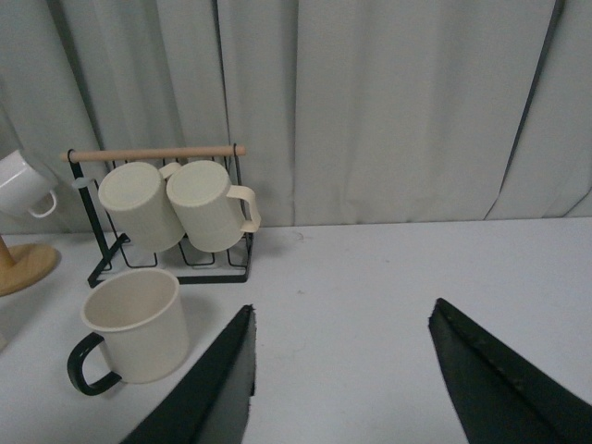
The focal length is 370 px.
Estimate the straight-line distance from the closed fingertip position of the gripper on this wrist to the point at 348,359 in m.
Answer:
0.329

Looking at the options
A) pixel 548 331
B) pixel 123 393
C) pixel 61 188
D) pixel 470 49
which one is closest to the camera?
pixel 123 393

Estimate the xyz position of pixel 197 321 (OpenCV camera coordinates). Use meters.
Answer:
(-0.123, 0.118, 0.457)

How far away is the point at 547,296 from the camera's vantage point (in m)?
0.480

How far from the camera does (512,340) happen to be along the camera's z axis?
0.418 m

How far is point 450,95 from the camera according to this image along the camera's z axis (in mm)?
503

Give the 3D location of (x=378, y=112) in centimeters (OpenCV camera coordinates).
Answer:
(11.5, -16.0, 51.5)

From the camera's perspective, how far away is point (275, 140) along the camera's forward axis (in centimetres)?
54.0

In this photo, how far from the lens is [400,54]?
47.3 cm

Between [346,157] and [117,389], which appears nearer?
[117,389]

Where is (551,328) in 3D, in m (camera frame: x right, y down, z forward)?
(0.303, 0.122, 0.433)

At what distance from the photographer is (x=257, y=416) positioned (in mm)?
348

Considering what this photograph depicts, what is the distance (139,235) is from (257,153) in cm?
20.6

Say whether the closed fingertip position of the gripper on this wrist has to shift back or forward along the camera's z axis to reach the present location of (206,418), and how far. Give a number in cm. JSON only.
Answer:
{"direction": "back", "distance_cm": 3.7}

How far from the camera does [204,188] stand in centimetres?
42.5

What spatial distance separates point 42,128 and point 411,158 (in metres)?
0.541

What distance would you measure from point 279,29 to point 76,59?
276mm

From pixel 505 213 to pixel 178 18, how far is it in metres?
0.585

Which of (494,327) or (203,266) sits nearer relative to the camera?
(494,327)

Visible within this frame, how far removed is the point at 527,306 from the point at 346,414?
0.937 ft

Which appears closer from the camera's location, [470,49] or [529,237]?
[470,49]

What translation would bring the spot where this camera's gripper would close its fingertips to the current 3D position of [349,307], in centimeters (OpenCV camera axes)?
(6.0, 8.1, 37.2)

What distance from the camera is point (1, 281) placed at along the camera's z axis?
520 mm

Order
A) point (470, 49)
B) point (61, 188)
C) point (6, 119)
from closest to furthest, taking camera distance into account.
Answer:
point (470, 49), point (6, 119), point (61, 188)

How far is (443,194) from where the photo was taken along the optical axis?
1.987 ft

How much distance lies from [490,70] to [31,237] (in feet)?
2.551

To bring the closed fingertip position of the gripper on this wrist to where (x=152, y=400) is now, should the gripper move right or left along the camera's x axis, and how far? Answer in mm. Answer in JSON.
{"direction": "left", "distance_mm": 152}
